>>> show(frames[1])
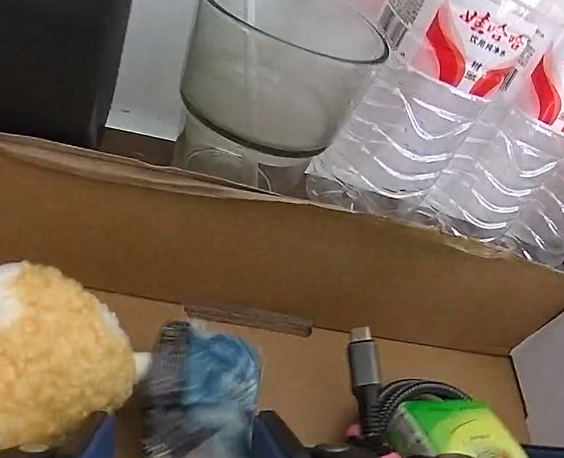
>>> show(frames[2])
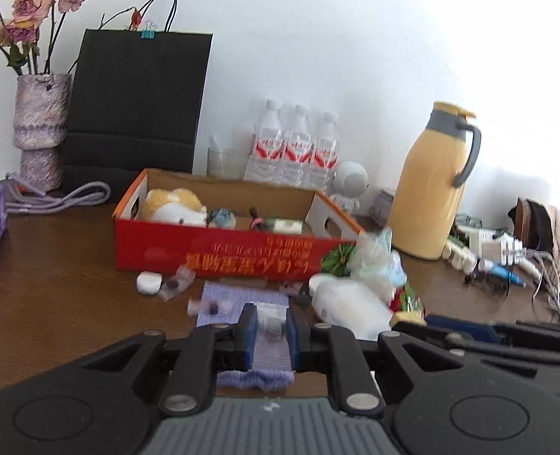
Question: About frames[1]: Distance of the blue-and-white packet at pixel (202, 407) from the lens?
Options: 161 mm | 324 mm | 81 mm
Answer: 161 mm

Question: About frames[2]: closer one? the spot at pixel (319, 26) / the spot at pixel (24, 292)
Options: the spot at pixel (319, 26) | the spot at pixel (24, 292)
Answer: the spot at pixel (24, 292)

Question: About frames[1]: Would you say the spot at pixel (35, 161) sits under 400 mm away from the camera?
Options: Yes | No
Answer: Yes

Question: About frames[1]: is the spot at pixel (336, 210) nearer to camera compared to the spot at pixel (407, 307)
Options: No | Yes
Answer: Yes

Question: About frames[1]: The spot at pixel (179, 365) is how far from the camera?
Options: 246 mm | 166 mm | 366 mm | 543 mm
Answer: 166 mm

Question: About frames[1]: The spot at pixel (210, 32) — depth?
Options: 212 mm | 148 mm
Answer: 212 mm

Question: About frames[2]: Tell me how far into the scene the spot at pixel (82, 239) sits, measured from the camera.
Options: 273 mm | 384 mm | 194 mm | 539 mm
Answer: 384 mm

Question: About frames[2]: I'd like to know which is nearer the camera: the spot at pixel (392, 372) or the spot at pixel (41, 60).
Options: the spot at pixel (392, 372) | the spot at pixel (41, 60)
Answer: the spot at pixel (392, 372)

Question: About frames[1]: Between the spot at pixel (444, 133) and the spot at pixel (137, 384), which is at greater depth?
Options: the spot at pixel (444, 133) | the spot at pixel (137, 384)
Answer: the spot at pixel (444, 133)

